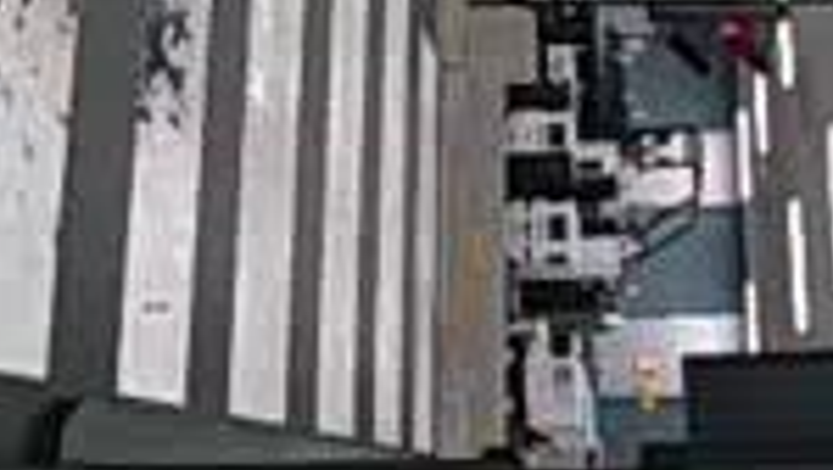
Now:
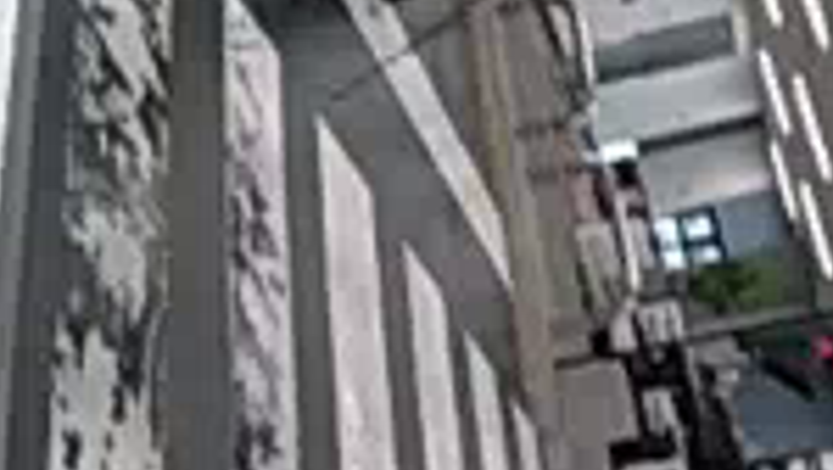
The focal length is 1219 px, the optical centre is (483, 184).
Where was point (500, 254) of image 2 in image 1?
out of view
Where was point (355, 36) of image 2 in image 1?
out of view
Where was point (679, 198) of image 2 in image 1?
out of view
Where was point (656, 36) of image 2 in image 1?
out of view
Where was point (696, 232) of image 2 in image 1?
out of view
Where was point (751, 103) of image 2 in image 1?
out of view
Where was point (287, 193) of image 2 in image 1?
out of view
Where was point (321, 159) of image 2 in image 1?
out of view
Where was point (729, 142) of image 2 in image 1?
out of view
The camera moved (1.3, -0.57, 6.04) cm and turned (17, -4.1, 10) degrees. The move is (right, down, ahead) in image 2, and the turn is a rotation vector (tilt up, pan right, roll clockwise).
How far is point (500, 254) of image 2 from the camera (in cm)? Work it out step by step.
In image 1: out of view, so can't triangulate
Estimated depth ≈ 709.6 cm
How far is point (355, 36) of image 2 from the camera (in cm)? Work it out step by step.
In image 1: out of view, so can't triangulate
Estimated depth ≈ 487.1 cm
